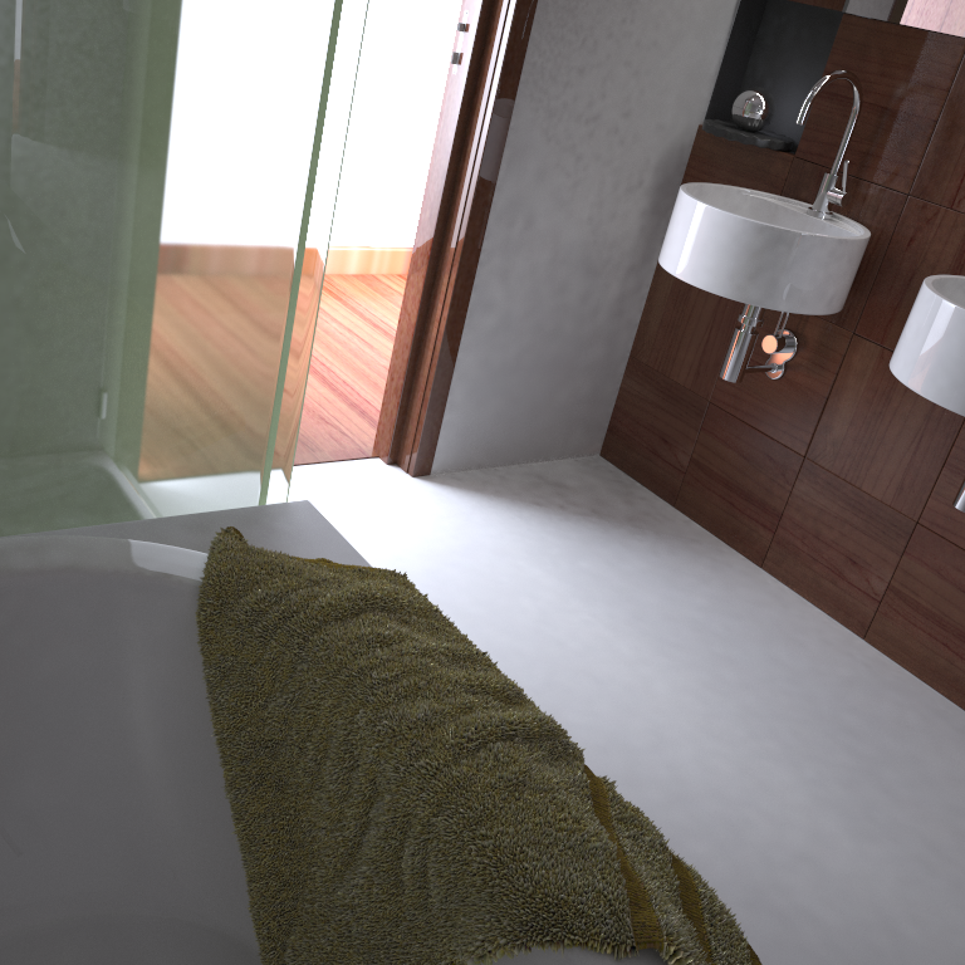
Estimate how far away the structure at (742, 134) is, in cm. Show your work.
Edge pixels: (702, 124), (795, 147)
True size ≈ 23.4 cm
Size in the image = √((795 − 702)² + (147 − 124)²) = 96 px
Focal length ≈ 1110 px
Distance = focal length × true size ÷ size in the image = 1110 × 23.4 ÷ 96 = 270.6 cm
